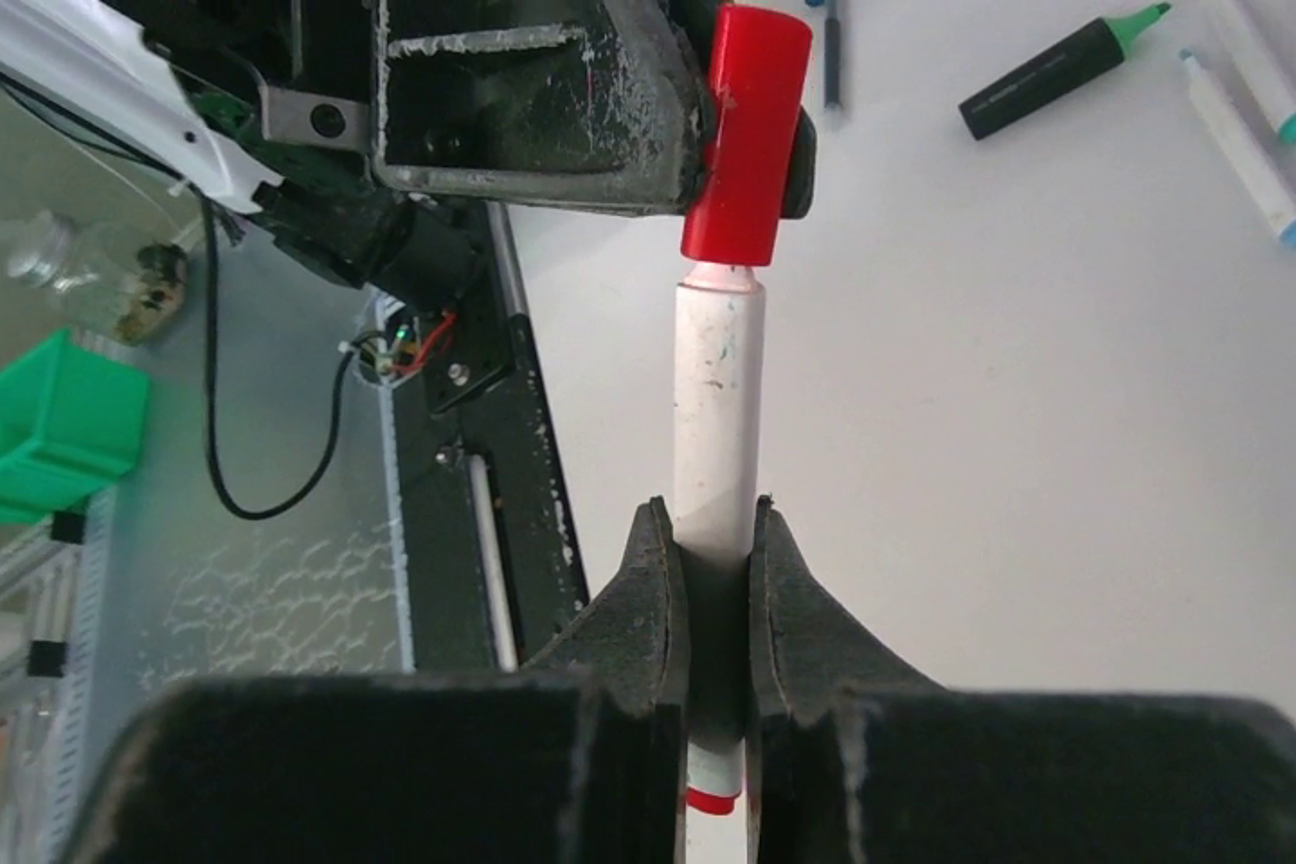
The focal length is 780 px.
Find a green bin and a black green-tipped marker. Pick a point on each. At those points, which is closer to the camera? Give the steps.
Green bin: at (60, 405), depth: about 64.4 cm
Black green-tipped marker: at (1088, 53), depth: about 35.7 cm
Comparison: 35.7 < 64.4
Answer: black green-tipped marker
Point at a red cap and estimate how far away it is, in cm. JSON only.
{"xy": [760, 62], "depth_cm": 9.3}
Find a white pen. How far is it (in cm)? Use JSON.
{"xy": [1295, 225], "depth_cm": 29.6}
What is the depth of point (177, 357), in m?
0.72
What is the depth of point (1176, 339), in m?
0.31
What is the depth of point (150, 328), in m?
0.75
